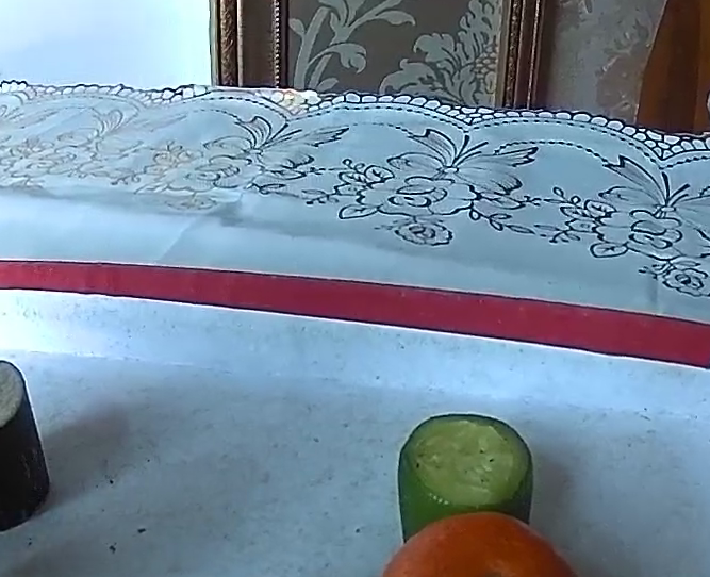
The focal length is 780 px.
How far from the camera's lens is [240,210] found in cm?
38.7

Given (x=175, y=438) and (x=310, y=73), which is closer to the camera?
(x=175, y=438)

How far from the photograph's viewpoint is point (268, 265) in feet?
1.089

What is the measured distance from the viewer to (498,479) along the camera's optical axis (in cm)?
17.3

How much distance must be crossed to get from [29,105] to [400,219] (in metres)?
0.373

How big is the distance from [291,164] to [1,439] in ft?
0.932

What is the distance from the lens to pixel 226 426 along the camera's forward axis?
23.5 centimetres

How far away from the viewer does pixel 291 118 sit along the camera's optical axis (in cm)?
52.0

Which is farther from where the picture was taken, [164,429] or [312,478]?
[164,429]

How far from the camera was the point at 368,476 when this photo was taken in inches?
8.41

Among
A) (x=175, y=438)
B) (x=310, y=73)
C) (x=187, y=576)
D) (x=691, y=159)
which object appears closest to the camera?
(x=187, y=576)

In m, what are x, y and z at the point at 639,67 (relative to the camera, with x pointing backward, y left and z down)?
(-1.095, -0.406, -0.339)

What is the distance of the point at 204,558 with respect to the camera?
190mm

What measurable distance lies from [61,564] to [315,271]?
17.0 cm

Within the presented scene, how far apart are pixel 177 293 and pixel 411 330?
7.9 centimetres

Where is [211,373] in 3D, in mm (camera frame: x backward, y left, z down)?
(-257, 47, 27)

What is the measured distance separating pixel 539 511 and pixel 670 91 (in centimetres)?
100.9

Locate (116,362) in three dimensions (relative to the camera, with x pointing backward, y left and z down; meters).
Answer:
(-0.265, 0.083, 0.023)

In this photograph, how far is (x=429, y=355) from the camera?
0.243 meters

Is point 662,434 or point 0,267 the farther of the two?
point 0,267

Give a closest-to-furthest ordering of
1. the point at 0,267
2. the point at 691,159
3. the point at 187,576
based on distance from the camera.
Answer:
the point at 187,576, the point at 0,267, the point at 691,159

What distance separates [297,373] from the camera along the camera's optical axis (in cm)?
25.3

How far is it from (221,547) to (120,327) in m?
0.101
